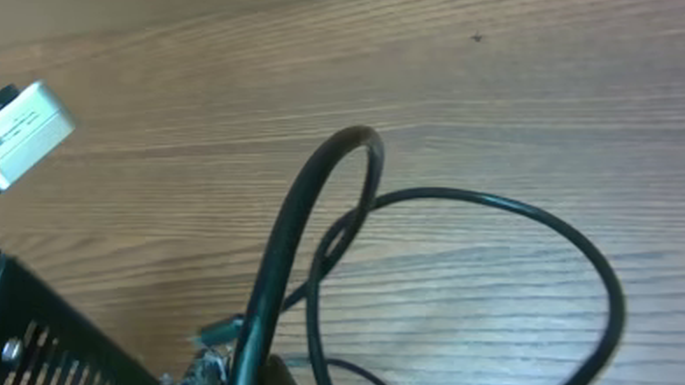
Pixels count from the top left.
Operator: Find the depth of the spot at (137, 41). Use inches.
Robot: 23.8 in
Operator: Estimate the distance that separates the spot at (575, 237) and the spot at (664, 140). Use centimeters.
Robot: 9.3 cm
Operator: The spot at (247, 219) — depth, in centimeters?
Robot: 48.0 cm
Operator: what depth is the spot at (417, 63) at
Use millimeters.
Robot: 502 mm
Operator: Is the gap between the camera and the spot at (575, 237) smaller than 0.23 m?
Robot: No
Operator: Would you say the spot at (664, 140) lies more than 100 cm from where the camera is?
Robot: No
